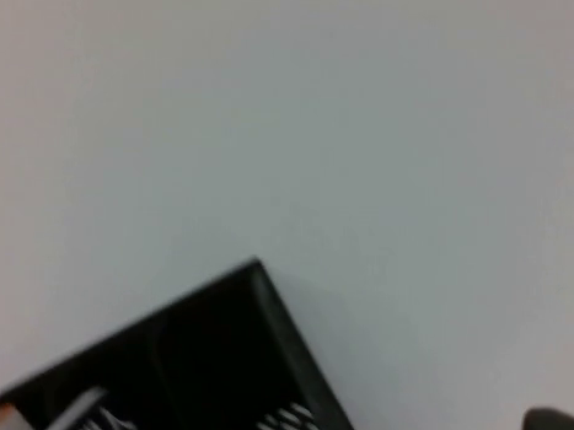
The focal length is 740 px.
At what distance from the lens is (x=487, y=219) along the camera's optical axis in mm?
588

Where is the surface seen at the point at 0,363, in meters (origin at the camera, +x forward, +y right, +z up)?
(0.620, -0.240, -0.124)

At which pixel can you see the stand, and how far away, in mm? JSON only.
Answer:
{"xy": [256, 369], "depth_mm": 589}

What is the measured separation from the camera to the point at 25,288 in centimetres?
61.2

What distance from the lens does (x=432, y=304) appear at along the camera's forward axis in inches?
23.65

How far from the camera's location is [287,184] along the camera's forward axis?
59.2cm

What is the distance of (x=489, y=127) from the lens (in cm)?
57.7

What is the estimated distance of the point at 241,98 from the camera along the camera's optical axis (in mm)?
587

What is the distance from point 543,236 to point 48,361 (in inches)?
16.32

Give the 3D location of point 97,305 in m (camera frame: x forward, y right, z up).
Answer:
(0.613, -0.157, -0.075)

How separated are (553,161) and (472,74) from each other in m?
0.092

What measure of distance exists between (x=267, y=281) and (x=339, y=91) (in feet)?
0.519

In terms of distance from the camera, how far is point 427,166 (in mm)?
585

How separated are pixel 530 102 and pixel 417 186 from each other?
10.3 cm

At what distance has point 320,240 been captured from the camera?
597mm
